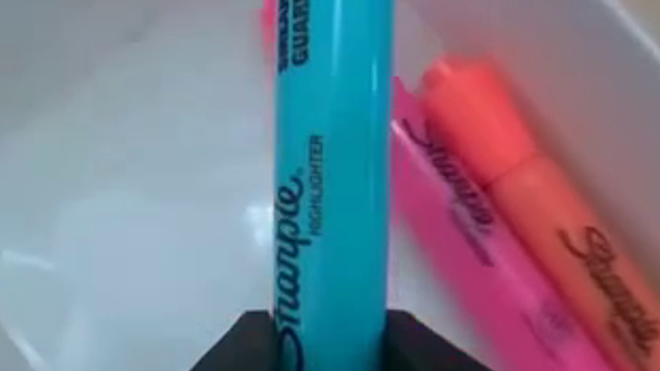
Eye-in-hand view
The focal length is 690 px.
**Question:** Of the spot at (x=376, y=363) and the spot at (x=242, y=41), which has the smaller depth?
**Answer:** The spot at (x=376, y=363)

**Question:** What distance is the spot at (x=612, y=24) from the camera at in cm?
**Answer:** About 17.3 cm

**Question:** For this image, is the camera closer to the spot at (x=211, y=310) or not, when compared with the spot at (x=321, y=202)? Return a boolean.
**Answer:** False

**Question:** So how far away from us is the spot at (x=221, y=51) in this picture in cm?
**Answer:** About 16.8 cm

